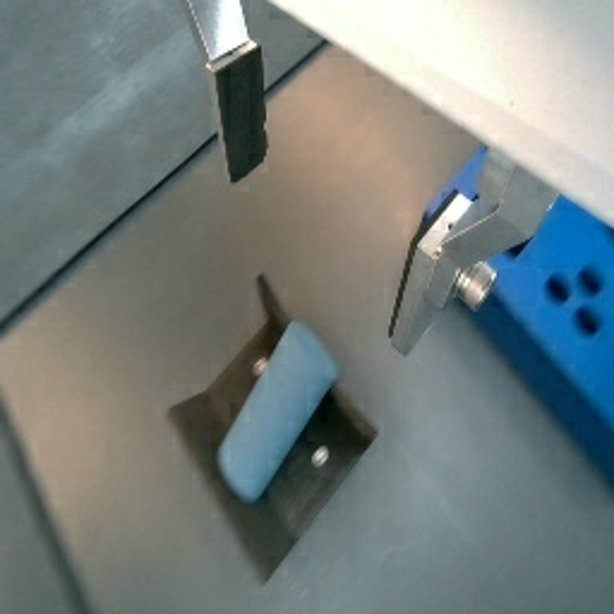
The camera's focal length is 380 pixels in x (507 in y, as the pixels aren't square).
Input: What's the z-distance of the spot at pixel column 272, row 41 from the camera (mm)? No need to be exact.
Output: 415
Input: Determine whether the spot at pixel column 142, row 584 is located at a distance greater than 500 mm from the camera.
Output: No
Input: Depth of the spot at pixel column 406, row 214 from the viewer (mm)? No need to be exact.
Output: 375
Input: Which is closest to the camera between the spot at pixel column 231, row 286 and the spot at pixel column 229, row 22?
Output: spot at pixel column 229, row 22
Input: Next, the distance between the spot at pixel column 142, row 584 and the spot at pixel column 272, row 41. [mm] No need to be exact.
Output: 415
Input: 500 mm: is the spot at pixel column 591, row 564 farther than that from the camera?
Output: No
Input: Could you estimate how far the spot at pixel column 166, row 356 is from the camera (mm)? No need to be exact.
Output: 342
